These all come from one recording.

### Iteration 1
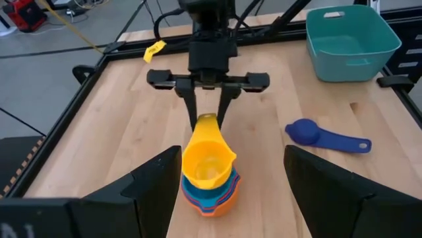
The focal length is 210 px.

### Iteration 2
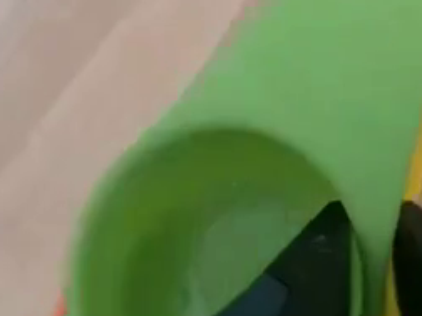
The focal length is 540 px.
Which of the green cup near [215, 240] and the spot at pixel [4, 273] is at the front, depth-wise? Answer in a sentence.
It looks like the green cup near [215, 240] is nearer.
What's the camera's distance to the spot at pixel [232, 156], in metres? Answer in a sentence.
That's 0.12 m.
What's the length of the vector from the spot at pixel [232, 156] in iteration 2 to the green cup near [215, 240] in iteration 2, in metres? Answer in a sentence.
I'd say 0.02 m.
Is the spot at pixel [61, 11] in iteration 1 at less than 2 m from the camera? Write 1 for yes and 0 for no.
0
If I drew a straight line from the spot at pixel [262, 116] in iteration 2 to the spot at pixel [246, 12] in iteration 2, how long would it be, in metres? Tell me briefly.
Somewhere around 0.14 m.
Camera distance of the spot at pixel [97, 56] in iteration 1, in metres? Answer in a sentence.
I'd say 2.48 m.
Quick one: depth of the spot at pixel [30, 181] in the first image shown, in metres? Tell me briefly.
Looks like 0.42 m.
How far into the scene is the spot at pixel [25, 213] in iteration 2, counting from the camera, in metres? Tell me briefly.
About 0.21 m from the camera.
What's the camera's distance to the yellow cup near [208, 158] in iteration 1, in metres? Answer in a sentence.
That's 0.29 m.
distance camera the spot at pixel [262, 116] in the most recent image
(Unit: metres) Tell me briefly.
Depth: 0.11 m.
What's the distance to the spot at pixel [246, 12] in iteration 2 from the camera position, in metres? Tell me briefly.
About 0.24 m from the camera.
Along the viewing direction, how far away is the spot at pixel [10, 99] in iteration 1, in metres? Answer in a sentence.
I'd say 2.18 m.
